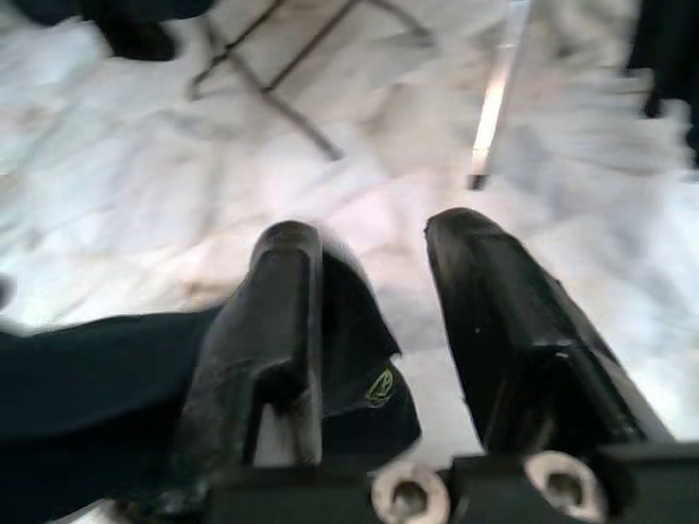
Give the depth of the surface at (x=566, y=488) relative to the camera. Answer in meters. Roughly 0.058m
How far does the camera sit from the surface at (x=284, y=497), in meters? Roughly 0.056m
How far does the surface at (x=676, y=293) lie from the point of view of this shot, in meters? Roughly 0.807m
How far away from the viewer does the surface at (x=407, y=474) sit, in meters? Roughly 0.058m
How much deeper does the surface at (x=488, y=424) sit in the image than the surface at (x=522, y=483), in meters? Roughly 0.021m
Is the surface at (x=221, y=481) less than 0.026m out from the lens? No
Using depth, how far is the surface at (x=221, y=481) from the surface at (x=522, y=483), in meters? Roughly 0.040m
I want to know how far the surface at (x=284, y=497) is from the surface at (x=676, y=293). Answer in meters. Roughly 0.968m
